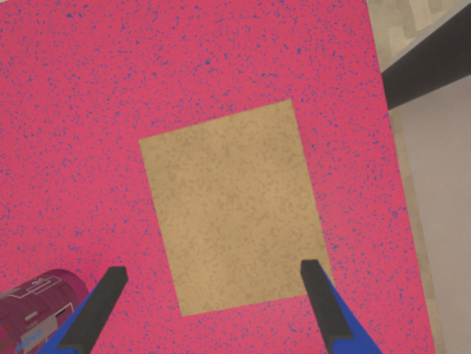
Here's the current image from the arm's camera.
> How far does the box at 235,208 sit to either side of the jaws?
right 10mm
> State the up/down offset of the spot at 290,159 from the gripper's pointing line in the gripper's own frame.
up 14mm
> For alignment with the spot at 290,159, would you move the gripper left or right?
right
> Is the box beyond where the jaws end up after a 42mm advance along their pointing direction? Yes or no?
yes
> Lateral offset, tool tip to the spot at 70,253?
left 164mm
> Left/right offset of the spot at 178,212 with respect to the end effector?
left 36mm
